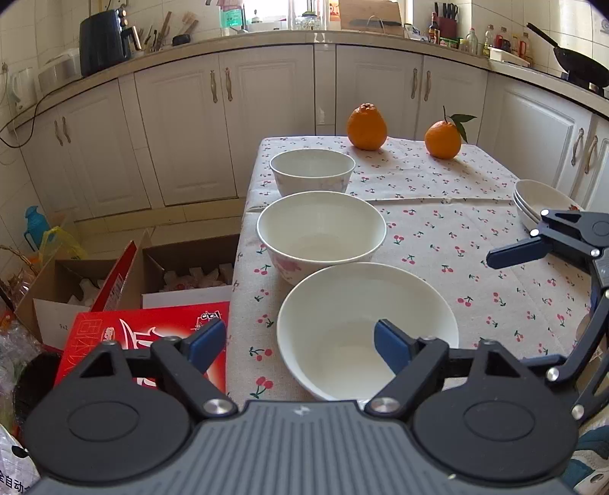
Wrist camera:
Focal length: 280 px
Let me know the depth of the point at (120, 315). 15.8 inches
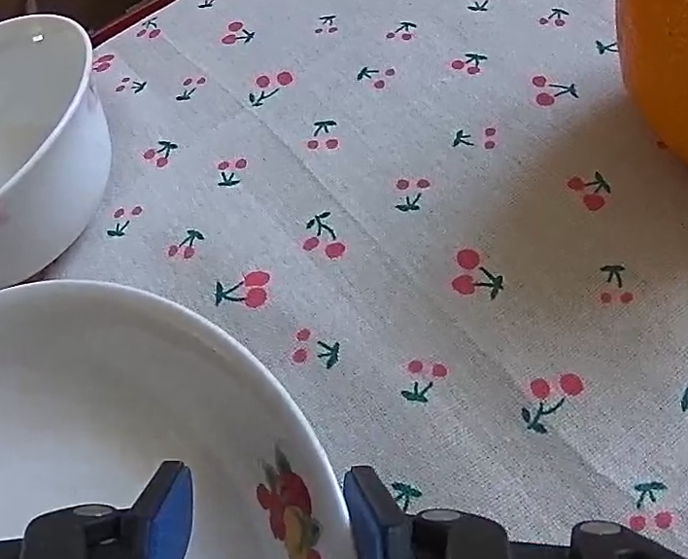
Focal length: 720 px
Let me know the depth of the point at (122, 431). 6.5 inches
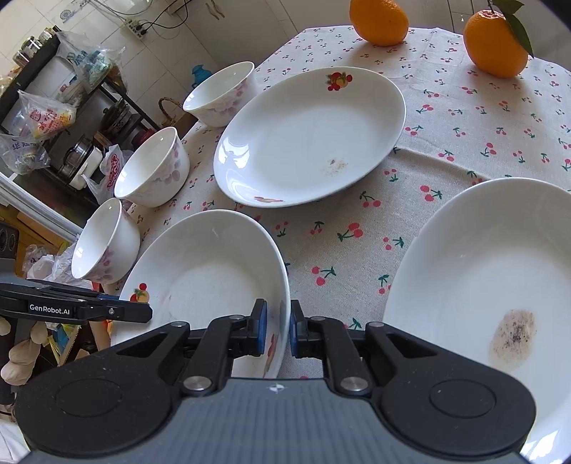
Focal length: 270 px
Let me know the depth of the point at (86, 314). 6.3 inches
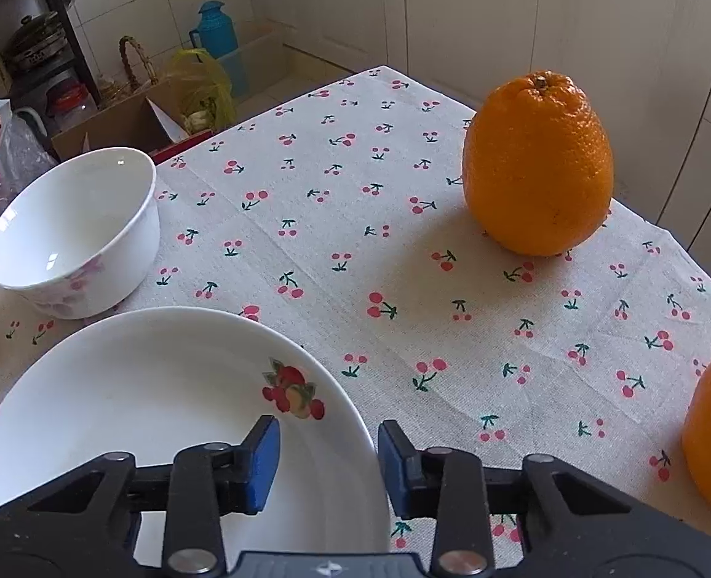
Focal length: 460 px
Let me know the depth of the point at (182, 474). 3.0 inches
